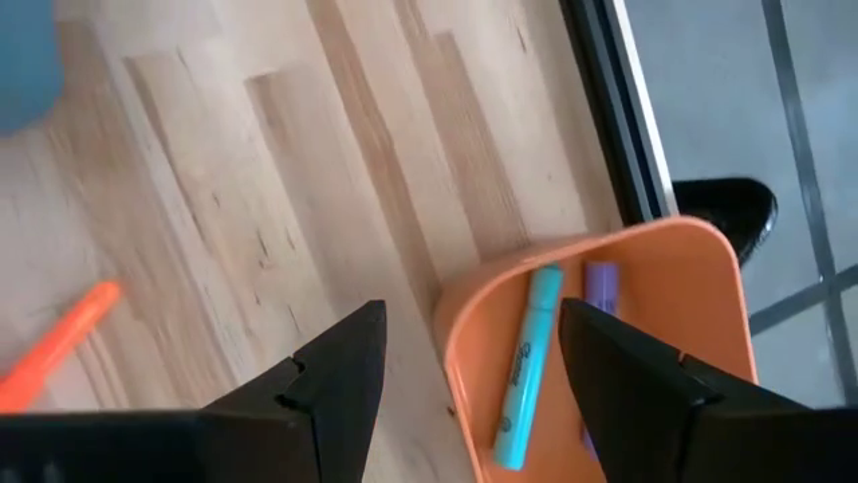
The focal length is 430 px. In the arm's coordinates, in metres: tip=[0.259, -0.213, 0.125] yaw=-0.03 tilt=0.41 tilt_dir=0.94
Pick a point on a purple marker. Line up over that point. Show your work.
Purple marker: pixel (599, 283)
Spot straight below the gripper: (398, 268)
Offset right in the image ≈ 0.116 m
Offset up in the image ≈ -0.010 m
Image right, in the arm's axes = (cos(yaw), sin(yaw)) = (cos(-0.03), sin(-0.03)) = (1.000, -0.030)
Image up, in the arm's axes = (-sin(yaw), cos(yaw)) = (0.030, 1.000)
Move = offset right · image right + offset up · image up = 0.116 · (1.000, -0.030) + (-0.010) · (0.030, 1.000) = (0.116, -0.013) m
Target = tip + move = (0.259, -0.213) + (0.116, -0.013) = (0.375, -0.226) m
Length of the move = √(0.116² + (-0.013)²) = 0.117 m
Lined up already (within 0.02 m)? 0.117 ≥ 0.02, so no
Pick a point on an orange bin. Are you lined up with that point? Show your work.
Orange bin: pixel (680, 302)
Spot straight below the gripper: (398, 268)
Offset right in the image ≈ 0.147 m
Offset up in the image ≈ -0.017 m
Image right, in the arm's axes = (cos(yaw), sin(yaw)) = (cos(-0.03), sin(-0.03)) = (1.000, -0.030)
Image up, in the arm's axes = (-sin(yaw), cos(yaw)) = (0.030, 1.000)
Move = offset right · image right + offset up · image up = 0.147 · (1.000, -0.030) + (-0.017) · (0.030, 1.000) = (0.146, -0.021) m
Target = tip + move = (0.259, -0.213) + (0.146, -0.021) = (0.405, -0.234) m
Length of the move = √(0.146² + (-0.021)²) = 0.148 m
Lined up (within 0.02 m)? 0.148 ≥ 0.02, so no
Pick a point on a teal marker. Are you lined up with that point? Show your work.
Teal marker: pixel (546, 281)
Spot straight below the gripper: (398, 268)
Offset right in the image ≈ 0.085 m
Offset up in the image ≈ -0.007 m
Image right, in the arm's axes = (cos(yaw), sin(yaw)) = (cos(-0.03), sin(-0.03)) = (1.000, -0.030)
Image up, in the arm's axes = (-sin(yaw), cos(yaw)) = (0.030, 1.000)
Move = offset right · image right + offset up · image up = 0.085 · (1.000, -0.030) + (-0.007) · (0.030, 1.000) = (0.085, -0.010) m
Target = tip + move = (0.259, -0.213) + (0.085, -0.010) = (0.344, -0.223) m
Length of the move = √(0.085² + (-0.010)²) = 0.086 m
Lined up (within 0.02 m)? 0.086 ≥ 0.02, so no
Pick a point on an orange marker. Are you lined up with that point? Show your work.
Orange marker: pixel (22, 384)
Spot straight below the gripper: (398, 268)
Offset right in the image ≈ -0.175 m
Offset up in the image ≈ -0.049 m
Image right, in the arm's axes = (cos(yaw), sin(yaw)) = (cos(-0.03), sin(-0.03)) = (1.000, -0.030)
Image up, in the arm's axes = (-sin(yaw), cos(yaw)) = (0.030, 1.000)
Move = offset right · image right + offset up · image up = -0.175 · (1.000, -0.030) + (-0.049) · (0.030, 1.000) = (-0.176, -0.044) m
Target = tip + move = (0.259, -0.213) + (-0.176, -0.044) = (0.083, -0.257) m
Length of the move = √((-0.176)² + (-0.044)²) = 0.181 m
Lined up (within 0.02 m)? 0.181 ≥ 0.02, so no
